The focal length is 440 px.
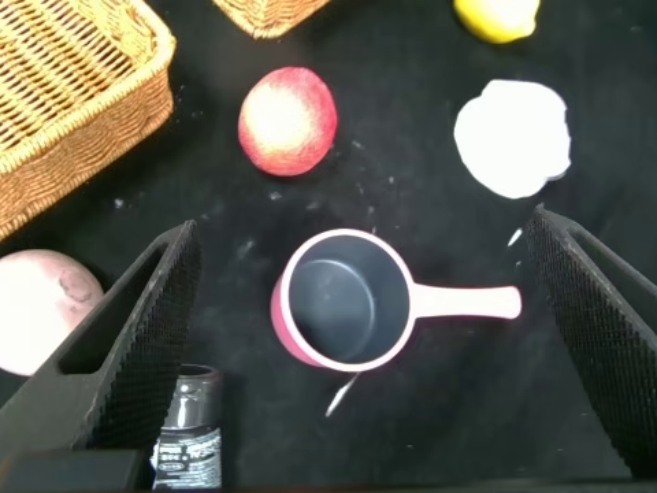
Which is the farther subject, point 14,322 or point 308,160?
point 308,160

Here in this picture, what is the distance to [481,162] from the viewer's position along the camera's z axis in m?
0.396

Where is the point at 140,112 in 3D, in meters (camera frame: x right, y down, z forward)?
(-0.123, -0.087, 0.288)

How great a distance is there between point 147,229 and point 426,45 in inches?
12.08

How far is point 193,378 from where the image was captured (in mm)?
240

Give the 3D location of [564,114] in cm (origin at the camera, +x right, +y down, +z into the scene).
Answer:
(24.3, -13.6, 45.2)

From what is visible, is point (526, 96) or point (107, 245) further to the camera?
point (526, 96)

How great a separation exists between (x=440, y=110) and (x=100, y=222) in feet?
0.976

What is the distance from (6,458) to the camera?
6.1 cm

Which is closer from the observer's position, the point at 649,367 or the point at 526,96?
the point at 649,367

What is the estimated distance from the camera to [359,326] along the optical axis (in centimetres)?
32.2

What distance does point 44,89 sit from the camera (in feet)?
0.973

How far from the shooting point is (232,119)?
340 millimetres

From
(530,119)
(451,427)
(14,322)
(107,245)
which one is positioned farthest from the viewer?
(530,119)

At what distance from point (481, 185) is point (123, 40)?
0.305m

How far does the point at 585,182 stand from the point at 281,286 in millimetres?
340

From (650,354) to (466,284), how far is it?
0.292m

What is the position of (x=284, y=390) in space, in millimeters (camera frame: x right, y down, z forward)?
(-30, 97, 296)

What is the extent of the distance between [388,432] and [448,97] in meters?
0.295

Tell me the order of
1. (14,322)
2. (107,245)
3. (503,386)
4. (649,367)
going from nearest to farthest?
(649,367), (14,322), (107,245), (503,386)

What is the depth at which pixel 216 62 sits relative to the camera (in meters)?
0.349

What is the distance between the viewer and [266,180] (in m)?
0.335

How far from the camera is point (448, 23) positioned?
43.7cm
